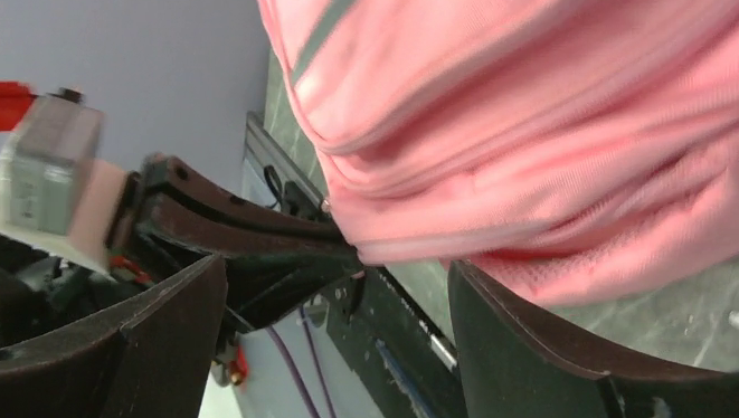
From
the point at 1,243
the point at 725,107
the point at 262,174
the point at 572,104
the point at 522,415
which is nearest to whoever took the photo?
the point at 522,415

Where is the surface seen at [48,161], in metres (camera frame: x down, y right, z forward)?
(-0.018, -0.119, 0.174)

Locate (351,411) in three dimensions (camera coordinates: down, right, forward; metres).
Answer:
(0.211, -0.019, 0.504)

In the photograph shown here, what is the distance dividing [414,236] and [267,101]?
520 millimetres

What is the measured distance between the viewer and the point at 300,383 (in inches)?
24.65

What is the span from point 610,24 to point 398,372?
0.333m

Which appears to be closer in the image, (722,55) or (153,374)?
(153,374)

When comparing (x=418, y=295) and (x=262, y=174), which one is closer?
(x=418, y=295)

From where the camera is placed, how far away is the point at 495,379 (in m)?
0.099

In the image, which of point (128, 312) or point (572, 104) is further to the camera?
point (572, 104)

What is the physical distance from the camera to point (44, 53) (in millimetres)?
569

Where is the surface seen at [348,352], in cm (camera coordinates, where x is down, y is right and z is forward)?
(14.8, -2.3, 50.0)

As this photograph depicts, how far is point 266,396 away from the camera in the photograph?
0.774m

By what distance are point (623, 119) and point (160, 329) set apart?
0.464 feet

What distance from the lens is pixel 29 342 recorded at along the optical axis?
77mm

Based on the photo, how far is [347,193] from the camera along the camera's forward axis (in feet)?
0.871

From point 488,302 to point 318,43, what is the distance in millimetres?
171

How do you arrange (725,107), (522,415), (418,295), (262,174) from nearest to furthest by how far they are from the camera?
1. (522,415)
2. (725,107)
3. (418,295)
4. (262,174)

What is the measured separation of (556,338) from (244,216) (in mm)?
195

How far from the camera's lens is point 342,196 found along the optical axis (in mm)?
266

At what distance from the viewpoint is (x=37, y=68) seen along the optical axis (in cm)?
57.4

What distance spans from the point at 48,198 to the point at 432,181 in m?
0.153

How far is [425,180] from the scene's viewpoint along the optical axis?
0.214 metres
